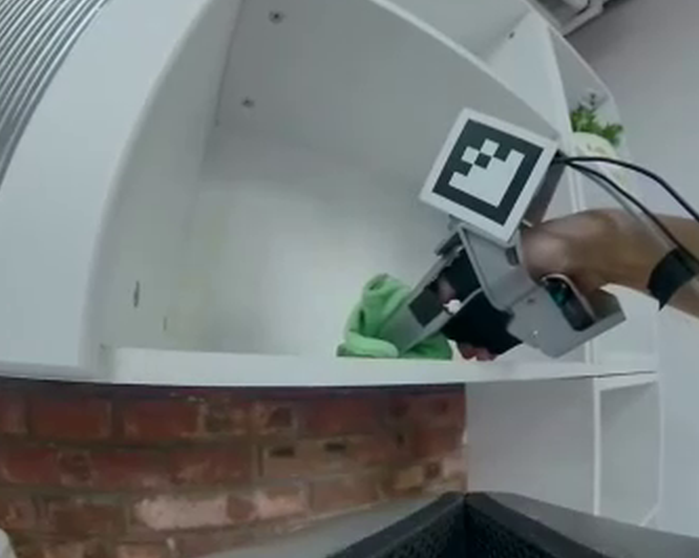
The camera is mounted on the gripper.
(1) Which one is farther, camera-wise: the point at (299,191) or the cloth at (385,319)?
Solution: the point at (299,191)
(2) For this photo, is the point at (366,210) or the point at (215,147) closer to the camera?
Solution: the point at (215,147)
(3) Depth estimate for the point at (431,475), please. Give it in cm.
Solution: 49.0 cm
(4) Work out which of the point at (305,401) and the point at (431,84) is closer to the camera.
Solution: the point at (431,84)
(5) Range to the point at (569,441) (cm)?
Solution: 27.6 cm
